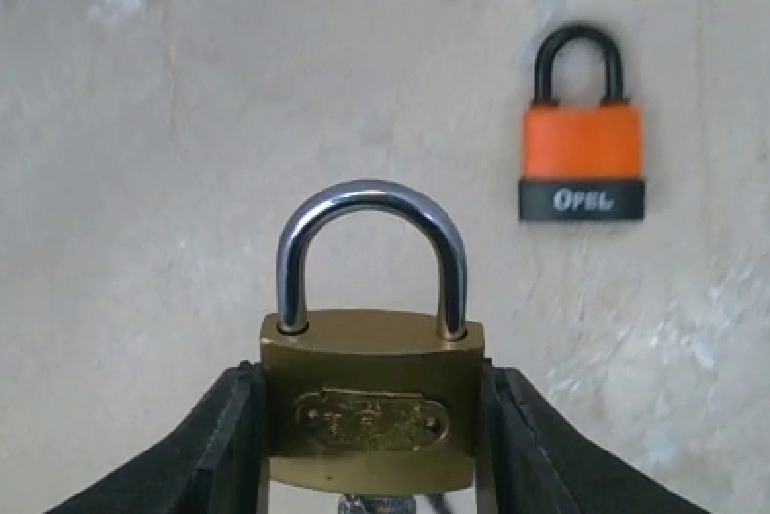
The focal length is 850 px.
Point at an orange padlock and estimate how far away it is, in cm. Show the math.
Pixel: (579, 182)
Edges: (581, 24), (581, 219)
Span in pixels = 219 - 24 = 195 px
Physical span ≈ 7.2 cm
Depth = focal length * physical span / span in pixels = 850 * 7.2 / 195 = 31.4 cm
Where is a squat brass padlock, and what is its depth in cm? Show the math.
Pixel: (372, 370)
Edges: (372, 180), (372, 495)
Span in pixels = 495 - 180 = 315 px
Physical span ≈ 5.3 cm
Depth = focal length * physical span / span in pixels = 850 * 5.3 / 315 = 14.3 cm
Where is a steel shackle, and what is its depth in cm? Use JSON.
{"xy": [360, 194], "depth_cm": 13.0}
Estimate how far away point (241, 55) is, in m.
0.337
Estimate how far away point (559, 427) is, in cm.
11.5
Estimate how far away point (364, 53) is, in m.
0.331
